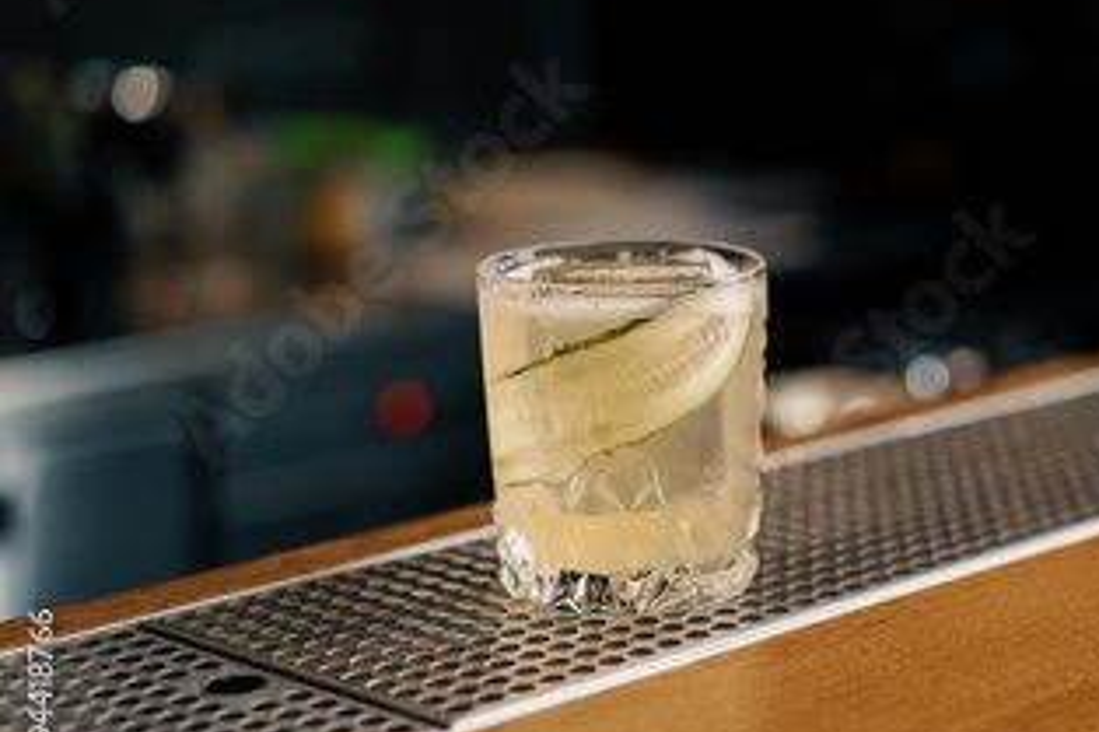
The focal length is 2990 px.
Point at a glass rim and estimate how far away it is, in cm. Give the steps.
Pixel: (614, 246)
Endpoints: (477, 264), (764, 257)
Span in the image = sqrt((764 - 477)^2 + (264 - 257)^2) = 287 px
Physical span ≈ 8.5 cm
Depth = focal length * physical span / span in the image = 2990 * 8.5 / 287 = 88.6 cm
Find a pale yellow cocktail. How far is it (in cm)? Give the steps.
Pixel: (624, 422)
Endpoints: (621, 243), (628, 611)
Span in the image = sqrt((628 - 621)^2 + (611 - 243)^2) = 368 px
Physical span ≈ 10.6 cm
Depth = focal length * physical span / span in the image = 2990 * 10.6 / 368 = 86.1 cm
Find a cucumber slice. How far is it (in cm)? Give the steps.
Pixel: (610, 390)
Endpoints: (495, 443), (754, 320)
Span in the image = sqrt((754 - 495)^2 + (443 - 320)^2) = 287 px
Physical span ≈ 8.2 cm
Depth = focal length * physical span / span in the image = 2990 * 8.2 / 287 = 85.4 cm
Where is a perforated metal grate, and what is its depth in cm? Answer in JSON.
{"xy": [908, 502], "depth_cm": 99.8}
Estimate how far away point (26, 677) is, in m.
0.83
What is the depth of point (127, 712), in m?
0.81
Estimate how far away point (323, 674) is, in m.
0.83
